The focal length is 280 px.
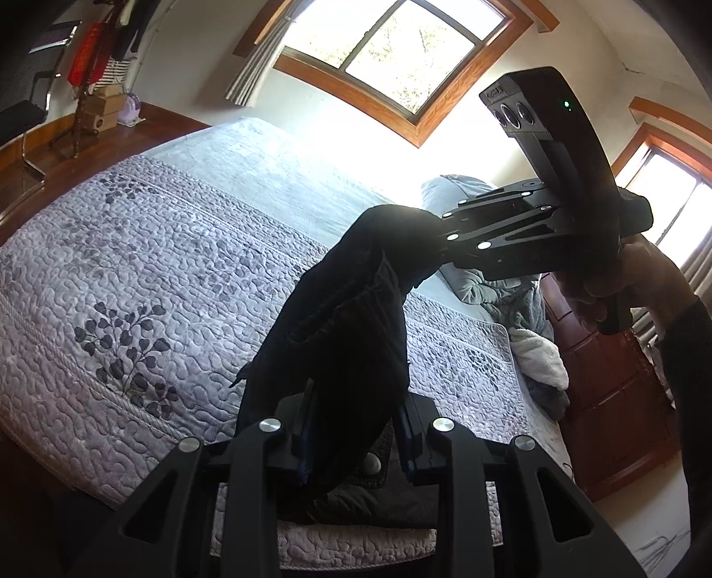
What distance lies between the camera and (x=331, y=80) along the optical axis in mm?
1579

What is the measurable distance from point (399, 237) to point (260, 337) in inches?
13.98

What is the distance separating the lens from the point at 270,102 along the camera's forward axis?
5.400ft

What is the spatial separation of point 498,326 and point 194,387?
1.065 meters

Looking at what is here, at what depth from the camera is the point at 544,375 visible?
0.884 meters

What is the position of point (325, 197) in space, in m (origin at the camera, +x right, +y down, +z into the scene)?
(-0.128, -0.384, 1.094)

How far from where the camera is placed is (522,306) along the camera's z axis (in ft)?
3.703

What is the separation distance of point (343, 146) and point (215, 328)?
189.4cm

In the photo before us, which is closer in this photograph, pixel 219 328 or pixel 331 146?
pixel 219 328

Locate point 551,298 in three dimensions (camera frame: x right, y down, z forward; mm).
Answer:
(1185, 45, 1354)

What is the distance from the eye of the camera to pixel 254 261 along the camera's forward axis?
22.96 inches

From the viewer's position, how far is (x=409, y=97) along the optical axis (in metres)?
1.743

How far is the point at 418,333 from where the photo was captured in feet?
2.505

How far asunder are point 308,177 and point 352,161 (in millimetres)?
980

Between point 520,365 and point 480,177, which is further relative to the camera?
point 480,177

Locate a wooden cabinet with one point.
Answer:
(615, 400)

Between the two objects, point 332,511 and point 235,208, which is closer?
point 332,511

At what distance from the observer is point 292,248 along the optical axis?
2.349 feet
